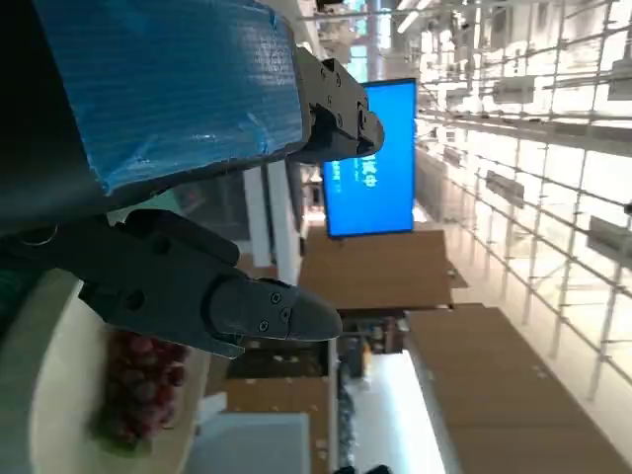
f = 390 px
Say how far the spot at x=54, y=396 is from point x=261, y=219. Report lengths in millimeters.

1103 mm

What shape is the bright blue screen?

The screen is rectangular.

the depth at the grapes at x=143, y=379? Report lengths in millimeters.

336 mm

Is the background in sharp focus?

No, the background is blurry.

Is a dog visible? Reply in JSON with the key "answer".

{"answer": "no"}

